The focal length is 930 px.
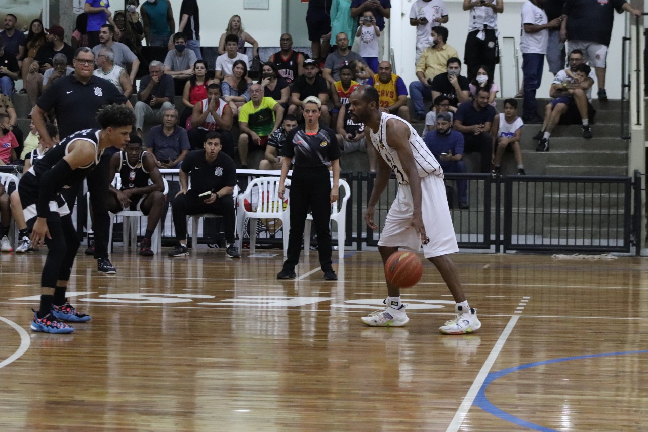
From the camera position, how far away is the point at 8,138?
16094 millimetres

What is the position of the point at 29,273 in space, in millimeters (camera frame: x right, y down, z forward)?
(-3469, 680, 10945)

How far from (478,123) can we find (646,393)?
36.8 ft

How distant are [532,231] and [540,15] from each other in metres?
4.53

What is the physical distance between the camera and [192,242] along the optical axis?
14.1m

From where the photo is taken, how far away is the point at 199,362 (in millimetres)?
5812

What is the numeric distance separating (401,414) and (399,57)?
1707 centimetres

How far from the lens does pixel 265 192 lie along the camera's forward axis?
14.3 meters

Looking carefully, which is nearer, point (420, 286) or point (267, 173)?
point (420, 286)

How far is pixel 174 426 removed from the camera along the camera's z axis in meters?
4.30

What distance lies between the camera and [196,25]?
63.0ft

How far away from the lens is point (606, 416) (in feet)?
15.0

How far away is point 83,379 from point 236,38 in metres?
13.1

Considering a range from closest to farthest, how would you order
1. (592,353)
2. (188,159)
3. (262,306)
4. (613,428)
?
(613,428)
(592,353)
(262,306)
(188,159)

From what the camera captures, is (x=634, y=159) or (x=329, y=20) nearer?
(x=634, y=159)

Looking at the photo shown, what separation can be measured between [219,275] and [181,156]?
4.74m

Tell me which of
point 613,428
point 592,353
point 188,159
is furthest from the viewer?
point 188,159

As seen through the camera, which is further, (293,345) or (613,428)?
(293,345)

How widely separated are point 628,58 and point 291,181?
9524 millimetres

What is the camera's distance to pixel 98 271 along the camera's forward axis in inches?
439

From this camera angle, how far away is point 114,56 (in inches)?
713

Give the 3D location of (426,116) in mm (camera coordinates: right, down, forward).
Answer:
(1831, -1781, 16672)

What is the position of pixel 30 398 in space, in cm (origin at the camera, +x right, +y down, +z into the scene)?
(-153, 95, 482)
